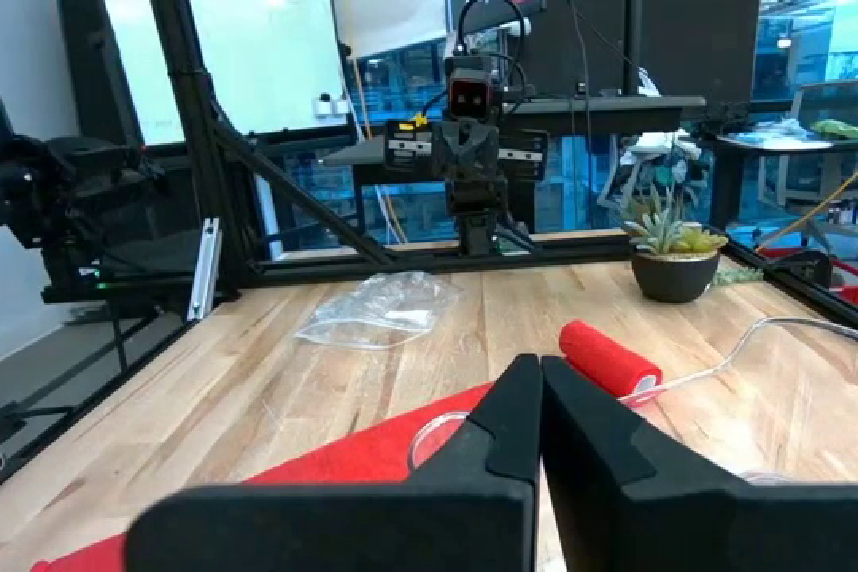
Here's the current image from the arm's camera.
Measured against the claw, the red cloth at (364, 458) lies left.
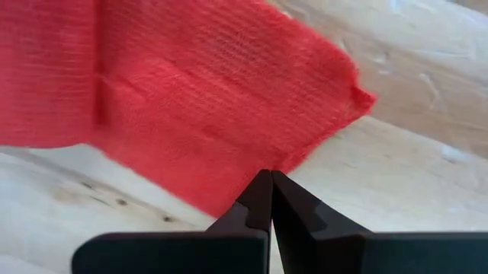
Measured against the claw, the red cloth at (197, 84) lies left.
